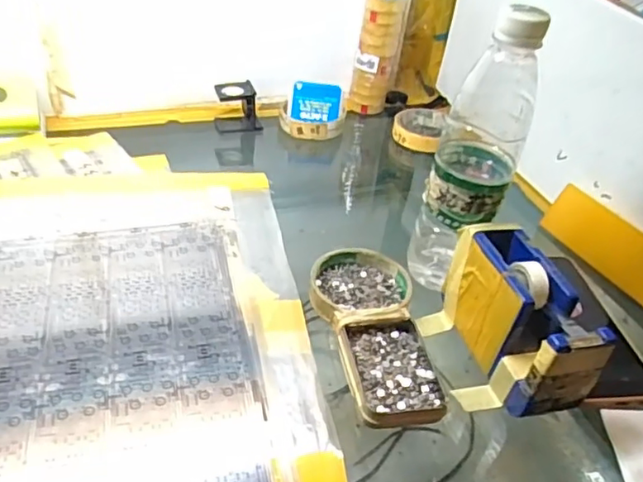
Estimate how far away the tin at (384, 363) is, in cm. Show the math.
Edge pixels: (372, 317), (409, 426)
Real size ≈ 8.3 cm
Size in the image = √((409 − 372)² + (426 − 317)²) = 115 px
Focal length ≈ 570 px
Distance = focal length × real size ÷ size in the image = 570 × 8.3 ÷ 115 = 41.1 cm
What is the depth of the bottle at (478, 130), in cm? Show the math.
Edge pixels: (527, 4), (432, 289)
Real size ≈ 23.3 cm
Size in the image = √((527 − 432)² + (289 − 4)²) = 300 px
Distance = focal length × real size ÷ size in the image = 570 × 23.3 ÷ 300 = 44.3 cm
